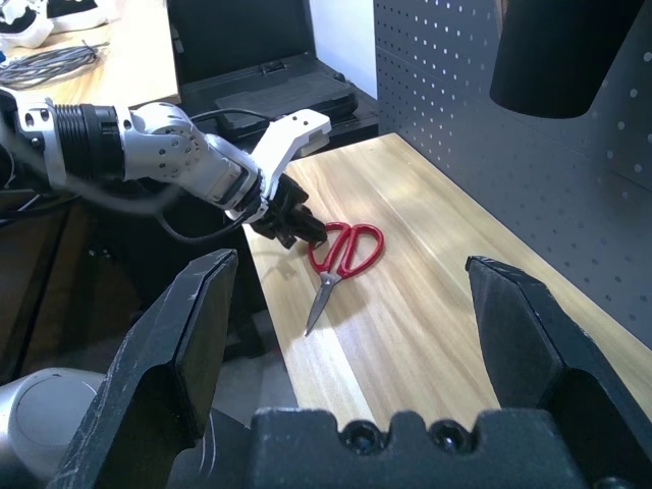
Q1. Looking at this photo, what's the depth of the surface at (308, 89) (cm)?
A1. Approx. 104.1 cm.

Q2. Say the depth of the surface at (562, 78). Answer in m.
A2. Approx. 0.224 m.

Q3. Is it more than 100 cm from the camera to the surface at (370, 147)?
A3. No.

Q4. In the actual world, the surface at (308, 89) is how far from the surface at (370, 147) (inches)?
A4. Approx. 18.4 in.

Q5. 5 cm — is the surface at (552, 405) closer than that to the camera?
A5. No.

